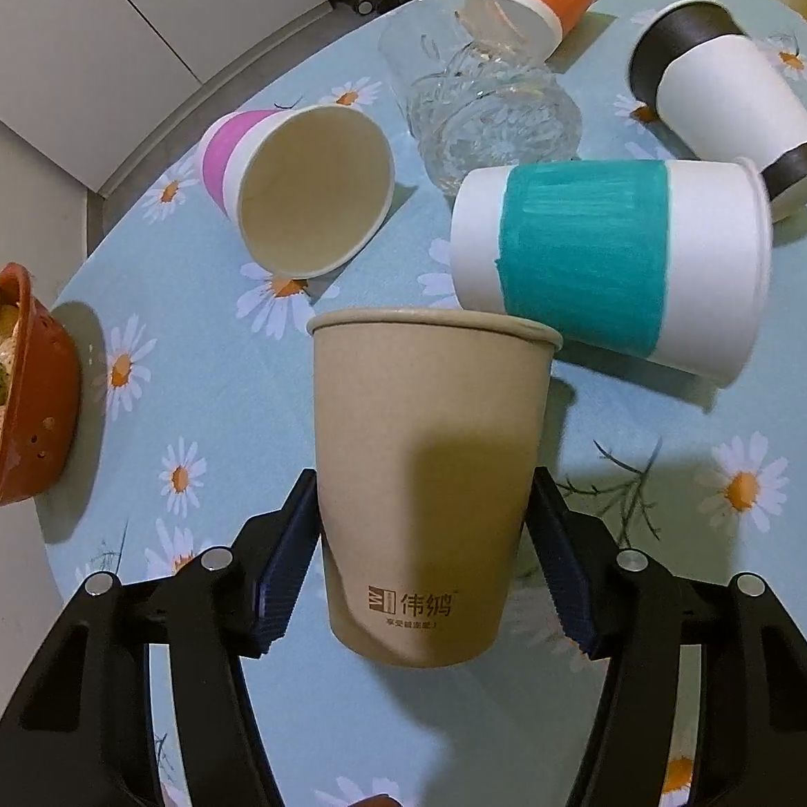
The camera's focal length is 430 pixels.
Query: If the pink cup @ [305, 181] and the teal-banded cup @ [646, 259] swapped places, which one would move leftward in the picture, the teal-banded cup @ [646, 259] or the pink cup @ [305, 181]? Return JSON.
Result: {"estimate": "the teal-banded cup"}
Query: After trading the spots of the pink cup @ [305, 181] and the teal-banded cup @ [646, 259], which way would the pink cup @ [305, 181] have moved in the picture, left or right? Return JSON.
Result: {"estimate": "right"}
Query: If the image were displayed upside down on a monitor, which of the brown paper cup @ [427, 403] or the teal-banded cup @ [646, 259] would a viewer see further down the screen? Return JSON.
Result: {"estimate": "the teal-banded cup"}
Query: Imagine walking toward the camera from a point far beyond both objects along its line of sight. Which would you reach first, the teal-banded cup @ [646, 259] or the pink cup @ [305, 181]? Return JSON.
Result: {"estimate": "the pink cup"}
